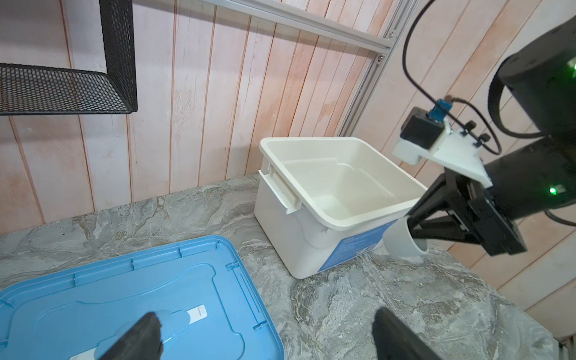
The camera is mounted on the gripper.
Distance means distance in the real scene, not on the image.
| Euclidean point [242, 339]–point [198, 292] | 9.7 centimeters. |
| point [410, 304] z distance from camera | 52.4 centimeters. |
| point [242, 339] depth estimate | 35.1 centimeters. |
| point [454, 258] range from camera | 70.3 centimeters. |
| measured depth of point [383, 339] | 8.7 centimeters. |
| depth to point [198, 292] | 37.9 centimeters. |
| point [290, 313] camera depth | 41.4 centimeters. |
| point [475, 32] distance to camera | 66.3 centimeters. |
